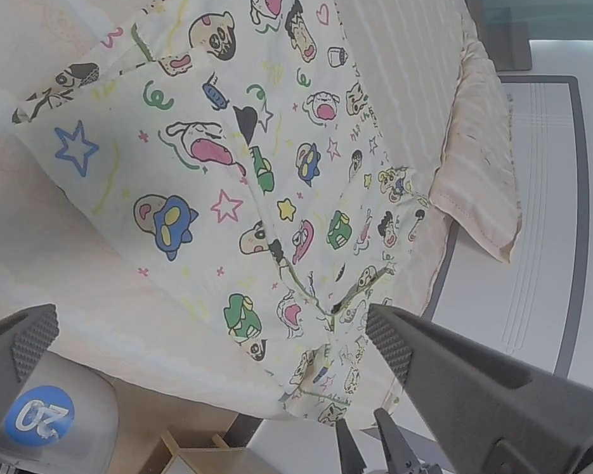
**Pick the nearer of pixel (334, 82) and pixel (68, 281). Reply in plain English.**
I'd say pixel (68, 281).

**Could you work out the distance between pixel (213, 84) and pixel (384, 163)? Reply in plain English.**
roughly 0.344 m

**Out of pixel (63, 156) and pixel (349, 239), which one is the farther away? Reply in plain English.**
That's pixel (349, 239).

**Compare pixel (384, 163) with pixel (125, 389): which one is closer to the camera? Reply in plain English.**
It looks like pixel (384, 163) is nearer.

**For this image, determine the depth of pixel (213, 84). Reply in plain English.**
About 0.201 m.

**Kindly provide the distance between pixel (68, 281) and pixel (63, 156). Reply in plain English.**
My estimate is 0.081 m.

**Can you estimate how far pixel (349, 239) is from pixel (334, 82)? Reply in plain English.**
I get 0.203 m.

